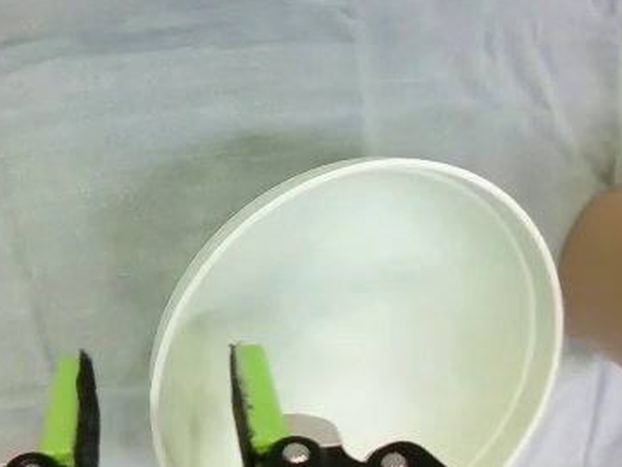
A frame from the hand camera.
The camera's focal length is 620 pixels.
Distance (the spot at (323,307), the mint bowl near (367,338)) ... 18 mm
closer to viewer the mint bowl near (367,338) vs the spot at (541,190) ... The mint bowl near (367,338)
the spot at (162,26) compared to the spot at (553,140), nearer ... The spot at (162,26)
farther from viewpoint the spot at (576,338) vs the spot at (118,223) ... The spot at (576,338)
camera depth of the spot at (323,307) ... 179 mm
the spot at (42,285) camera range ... 171 mm
